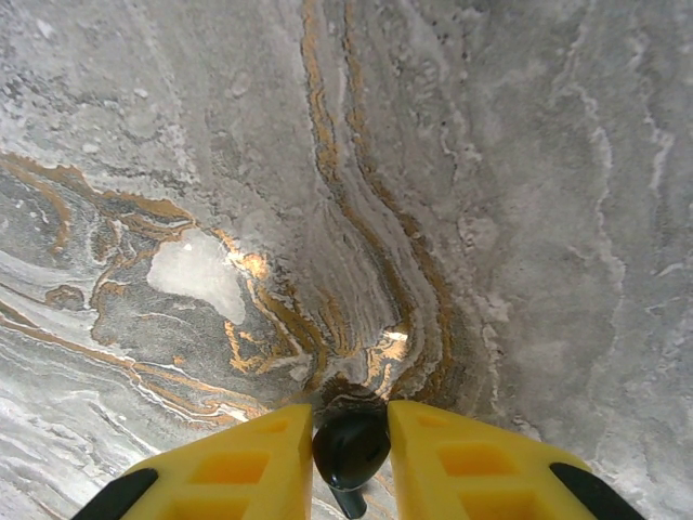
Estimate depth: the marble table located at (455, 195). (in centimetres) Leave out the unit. 7.0
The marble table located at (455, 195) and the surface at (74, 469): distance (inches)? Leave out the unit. 5.1
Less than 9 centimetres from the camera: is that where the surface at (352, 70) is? yes
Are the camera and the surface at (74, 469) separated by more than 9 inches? no
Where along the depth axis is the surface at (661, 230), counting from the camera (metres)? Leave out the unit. 0.067
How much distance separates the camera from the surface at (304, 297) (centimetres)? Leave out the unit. 8.3
